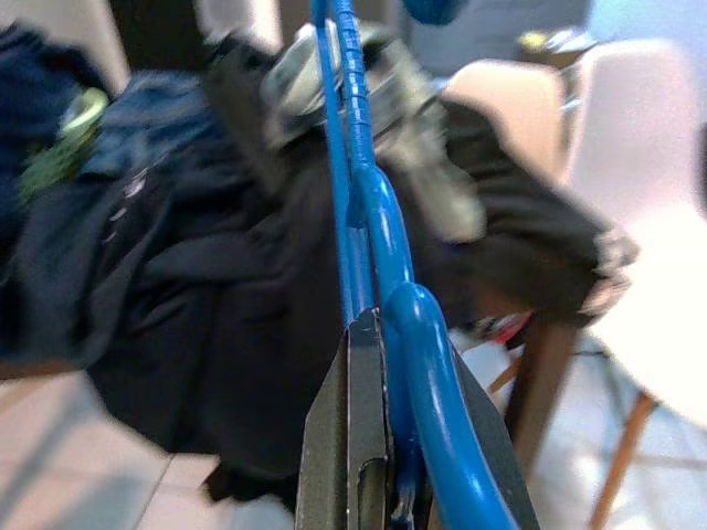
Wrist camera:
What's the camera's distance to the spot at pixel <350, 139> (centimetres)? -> It's 12.3cm away.
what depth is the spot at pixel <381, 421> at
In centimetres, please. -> Estimated at 6.9cm.
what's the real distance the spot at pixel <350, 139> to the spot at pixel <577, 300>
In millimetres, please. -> 261mm
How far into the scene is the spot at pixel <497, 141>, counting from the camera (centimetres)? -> Depth: 42.0cm.
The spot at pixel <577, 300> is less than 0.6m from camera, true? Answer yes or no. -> Yes
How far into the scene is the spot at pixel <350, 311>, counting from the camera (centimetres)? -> 13.0cm from the camera.
